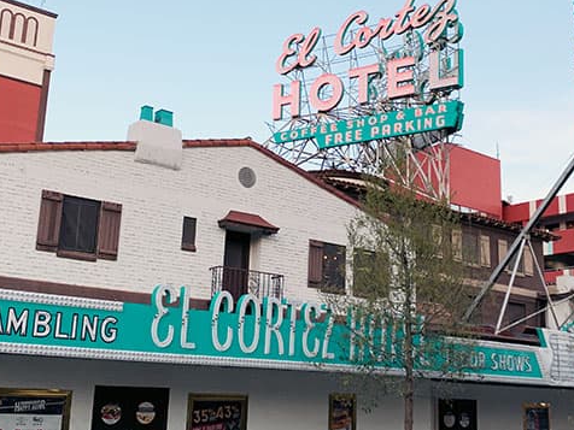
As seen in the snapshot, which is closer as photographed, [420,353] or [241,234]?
[420,353]

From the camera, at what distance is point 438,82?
36.7 m

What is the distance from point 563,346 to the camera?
28.4m

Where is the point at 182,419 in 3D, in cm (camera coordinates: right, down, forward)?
(-263, 521, 2282)

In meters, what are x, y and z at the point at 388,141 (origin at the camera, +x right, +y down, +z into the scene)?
(4.44, -3.21, 37.99)

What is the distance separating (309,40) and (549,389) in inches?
829

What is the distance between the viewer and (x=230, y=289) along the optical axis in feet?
79.2

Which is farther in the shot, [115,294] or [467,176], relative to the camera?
[467,176]

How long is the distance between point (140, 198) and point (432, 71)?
18.4 metres

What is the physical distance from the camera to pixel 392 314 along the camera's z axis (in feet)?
68.3

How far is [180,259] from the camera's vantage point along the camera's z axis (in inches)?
919

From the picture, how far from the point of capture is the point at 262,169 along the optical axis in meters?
25.5

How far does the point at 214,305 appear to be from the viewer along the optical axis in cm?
2096

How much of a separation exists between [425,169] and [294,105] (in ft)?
23.5

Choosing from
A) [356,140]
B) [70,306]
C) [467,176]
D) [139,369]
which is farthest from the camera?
[467,176]

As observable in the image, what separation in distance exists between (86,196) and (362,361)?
7884 millimetres

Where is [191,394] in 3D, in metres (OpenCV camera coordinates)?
(-2.45, 4.61, 23.02)

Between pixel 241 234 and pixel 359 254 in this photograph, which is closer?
pixel 359 254

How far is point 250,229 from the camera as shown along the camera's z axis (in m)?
24.7

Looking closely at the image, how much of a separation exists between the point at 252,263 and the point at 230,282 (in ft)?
3.08

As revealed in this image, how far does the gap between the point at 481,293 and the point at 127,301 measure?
1046 cm

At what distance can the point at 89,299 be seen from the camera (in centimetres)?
1912

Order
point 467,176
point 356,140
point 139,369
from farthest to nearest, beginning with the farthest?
point 467,176, point 356,140, point 139,369
